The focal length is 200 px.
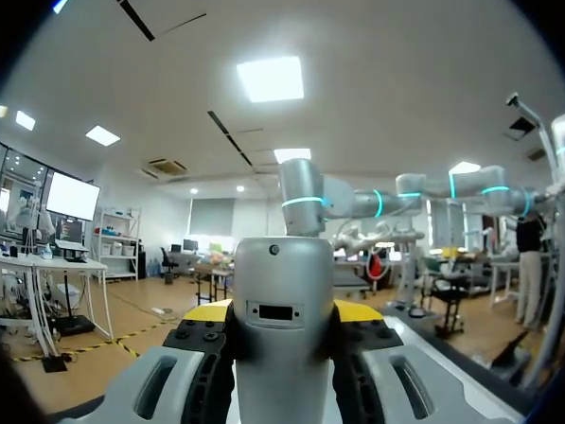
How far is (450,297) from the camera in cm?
157.3

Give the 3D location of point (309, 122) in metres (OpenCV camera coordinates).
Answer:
(0.360, -1.193, 2.470)

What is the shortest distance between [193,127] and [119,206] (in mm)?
2997

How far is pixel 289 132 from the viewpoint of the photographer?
2713mm

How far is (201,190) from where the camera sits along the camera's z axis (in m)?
5.116

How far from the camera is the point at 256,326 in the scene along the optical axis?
0.243ft

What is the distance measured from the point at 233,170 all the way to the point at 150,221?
2758 mm

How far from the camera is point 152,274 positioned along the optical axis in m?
4.413

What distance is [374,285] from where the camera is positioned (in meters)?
4.103

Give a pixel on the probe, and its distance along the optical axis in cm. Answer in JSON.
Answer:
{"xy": [282, 332], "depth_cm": 7.1}

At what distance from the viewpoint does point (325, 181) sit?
498 millimetres

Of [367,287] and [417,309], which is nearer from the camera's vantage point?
[367,287]

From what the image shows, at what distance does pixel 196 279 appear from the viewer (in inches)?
191.13

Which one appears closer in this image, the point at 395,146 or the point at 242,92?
the point at 242,92

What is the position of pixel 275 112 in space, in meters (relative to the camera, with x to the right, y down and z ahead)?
(-0.087, -1.245, 2.283)

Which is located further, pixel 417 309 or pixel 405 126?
pixel 405 126

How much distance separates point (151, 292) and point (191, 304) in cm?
97.4

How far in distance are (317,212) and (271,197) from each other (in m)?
4.966
